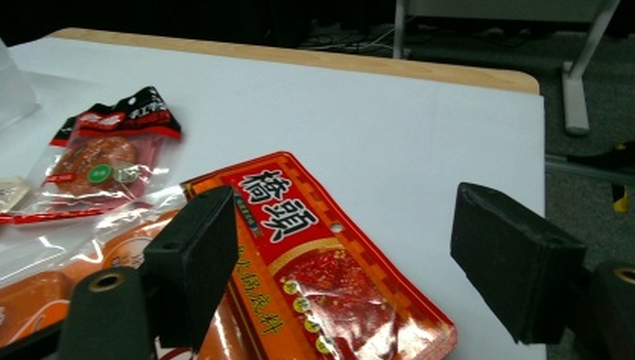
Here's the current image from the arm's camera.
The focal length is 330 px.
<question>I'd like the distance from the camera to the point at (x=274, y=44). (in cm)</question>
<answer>Roughly 169.4 centimetres</answer>
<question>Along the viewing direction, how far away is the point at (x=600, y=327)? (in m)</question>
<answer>Roughly 0.057 metres</answer>
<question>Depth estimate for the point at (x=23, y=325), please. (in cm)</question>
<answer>Roughly 16.2 centimetres</answer>
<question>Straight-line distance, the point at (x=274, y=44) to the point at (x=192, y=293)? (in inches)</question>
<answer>Roughly 70.4 inches</answer>
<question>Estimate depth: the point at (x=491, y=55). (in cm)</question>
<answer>Roughly 169.2 centimetres</answer>
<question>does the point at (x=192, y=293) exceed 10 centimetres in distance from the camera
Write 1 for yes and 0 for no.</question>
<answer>0</answer>
